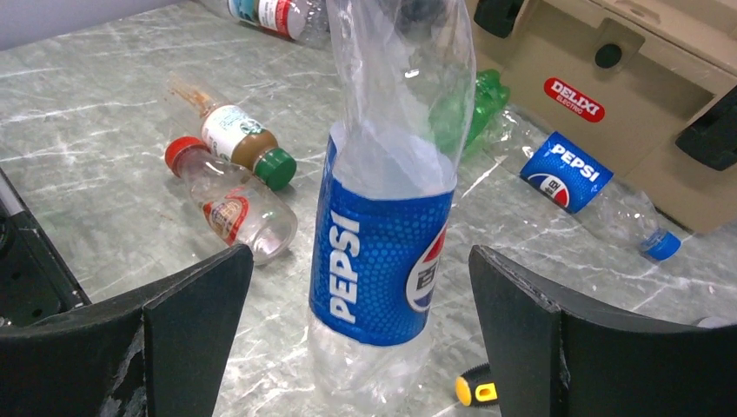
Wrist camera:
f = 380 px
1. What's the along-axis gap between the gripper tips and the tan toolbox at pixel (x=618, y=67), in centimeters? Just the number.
28.5
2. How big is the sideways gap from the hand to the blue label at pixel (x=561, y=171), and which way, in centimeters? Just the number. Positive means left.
-20.5
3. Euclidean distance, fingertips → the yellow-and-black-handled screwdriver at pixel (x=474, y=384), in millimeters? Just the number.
193
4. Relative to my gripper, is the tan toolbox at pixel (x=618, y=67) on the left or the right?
right
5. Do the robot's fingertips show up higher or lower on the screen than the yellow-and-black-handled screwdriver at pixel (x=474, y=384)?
higher
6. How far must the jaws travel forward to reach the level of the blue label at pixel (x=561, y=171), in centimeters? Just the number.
20.8
